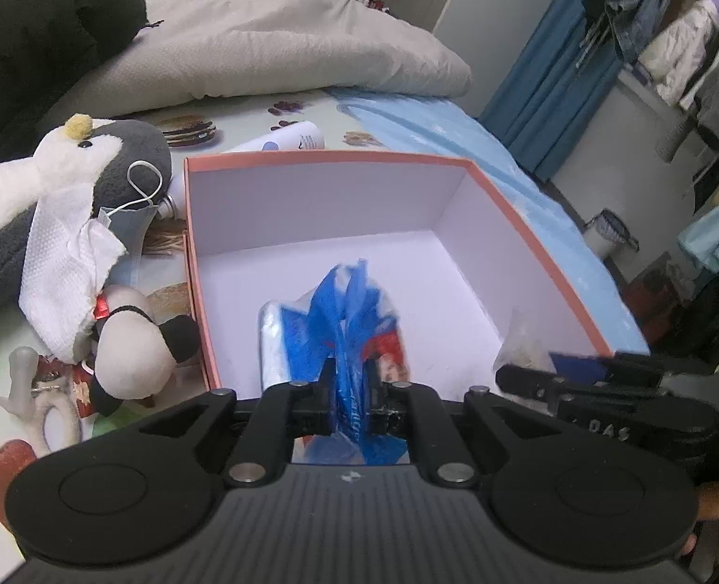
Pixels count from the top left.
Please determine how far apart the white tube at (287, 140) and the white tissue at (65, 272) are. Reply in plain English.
The estimated distance from the white tissue at (65, 272) to the white tube at (287, 140) is 0.291 m.

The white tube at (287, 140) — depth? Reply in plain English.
The camera sees the white tube at (287, 140) at a depth of 0.394 m.

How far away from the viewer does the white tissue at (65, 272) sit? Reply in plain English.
The depth at the white tissue at (65, 272) is 0.200 m.

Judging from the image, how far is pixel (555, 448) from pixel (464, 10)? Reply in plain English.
The actual distance between pixel (555, 448) and pixel (464, 10) is close to 1.951 m.

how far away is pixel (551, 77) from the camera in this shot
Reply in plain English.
The range from the camera to pixel (551, 77) is 1.588 m.

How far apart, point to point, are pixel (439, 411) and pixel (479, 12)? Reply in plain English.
Pixel (439, 411) and pixel (479, 12) are 2.009 m apart.

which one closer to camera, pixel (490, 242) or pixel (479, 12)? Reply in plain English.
Of pixel (479, 12) and pixel (490, 242), the one nearer the lens is pixel (490, 242).

